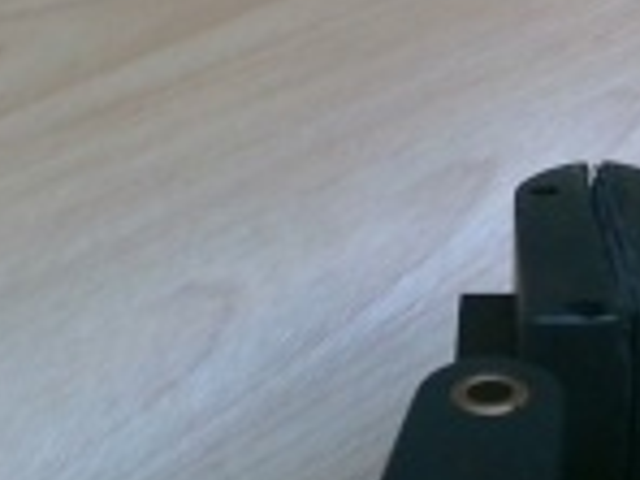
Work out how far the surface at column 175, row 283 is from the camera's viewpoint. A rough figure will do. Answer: 16cm
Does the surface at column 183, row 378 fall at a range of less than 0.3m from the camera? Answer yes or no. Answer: Yes
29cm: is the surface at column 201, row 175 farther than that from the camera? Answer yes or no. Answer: No
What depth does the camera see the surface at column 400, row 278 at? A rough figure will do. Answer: 16cm
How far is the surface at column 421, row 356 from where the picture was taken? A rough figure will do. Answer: 15cm
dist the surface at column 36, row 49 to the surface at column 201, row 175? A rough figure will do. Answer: 4cm
